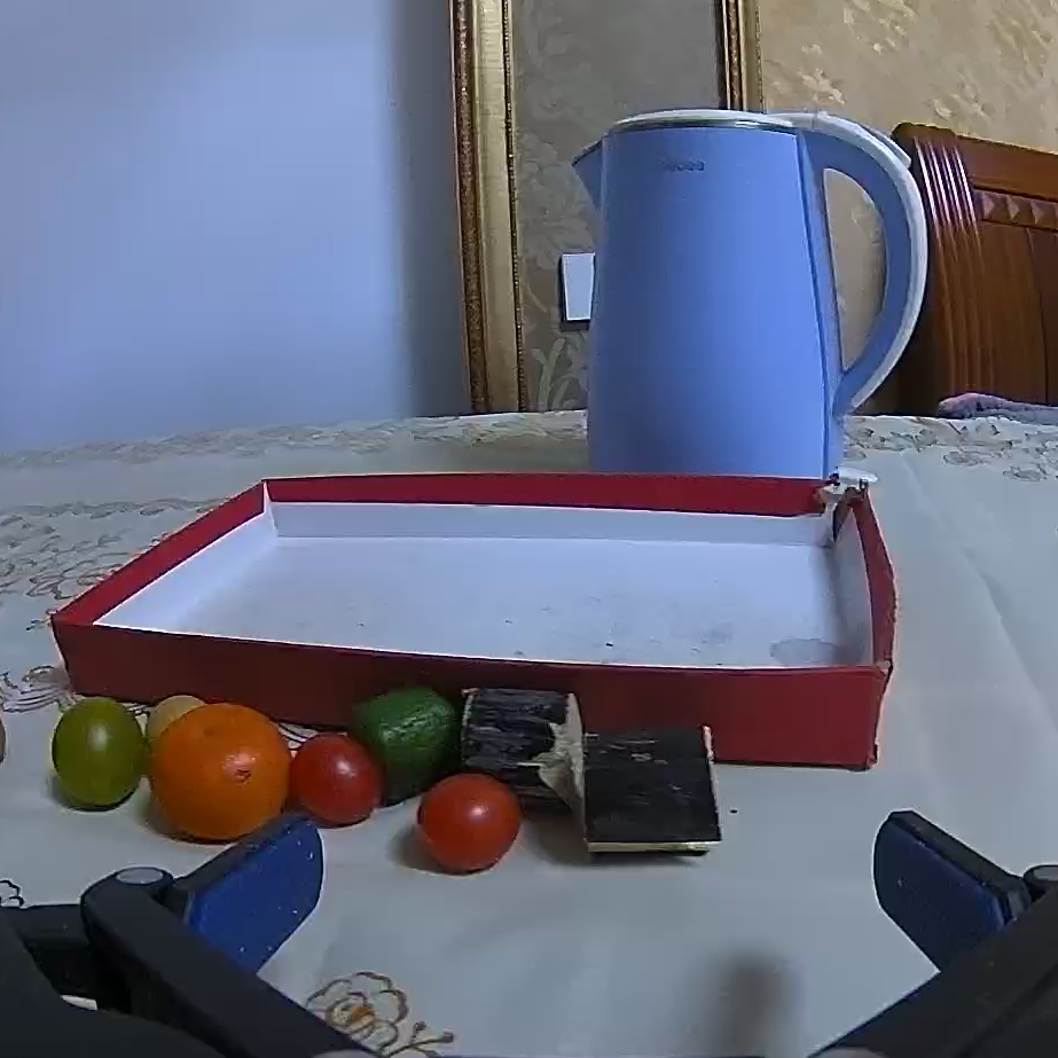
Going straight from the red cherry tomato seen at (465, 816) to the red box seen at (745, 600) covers 18.9 cm.
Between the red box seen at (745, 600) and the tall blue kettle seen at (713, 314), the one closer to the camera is the red box.
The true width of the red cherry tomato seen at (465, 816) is 2.6 cm.
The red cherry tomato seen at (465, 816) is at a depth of 21.6 cm.
